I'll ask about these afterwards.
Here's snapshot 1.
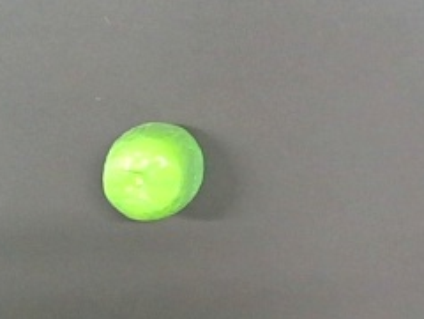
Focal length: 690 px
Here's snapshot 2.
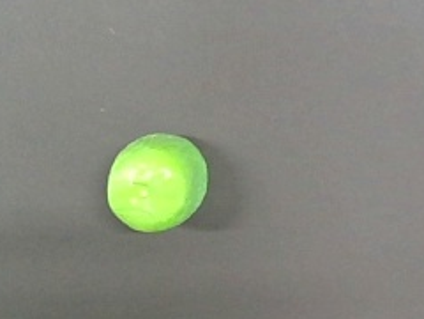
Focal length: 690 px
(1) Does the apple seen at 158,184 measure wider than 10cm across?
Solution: No
